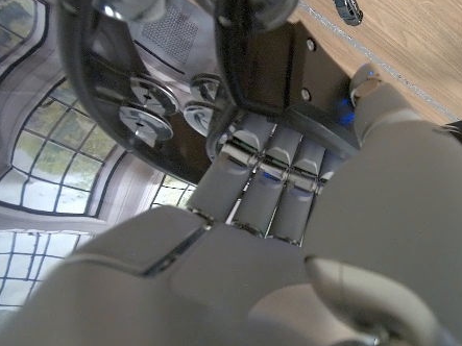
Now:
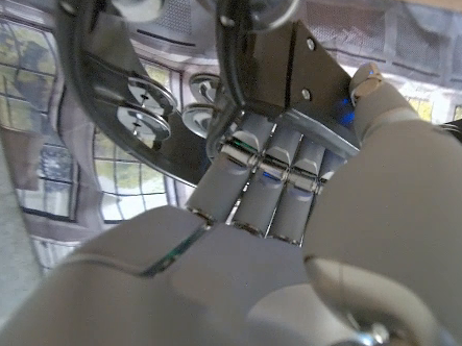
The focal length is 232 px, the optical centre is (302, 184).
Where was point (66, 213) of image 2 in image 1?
out of view
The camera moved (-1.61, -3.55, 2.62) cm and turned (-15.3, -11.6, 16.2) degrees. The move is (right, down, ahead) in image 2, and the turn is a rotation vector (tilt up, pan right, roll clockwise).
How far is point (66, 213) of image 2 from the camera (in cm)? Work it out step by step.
Same point in image 1: out of view, so can't triangulate
Estimated depth ~ 54.7 cm
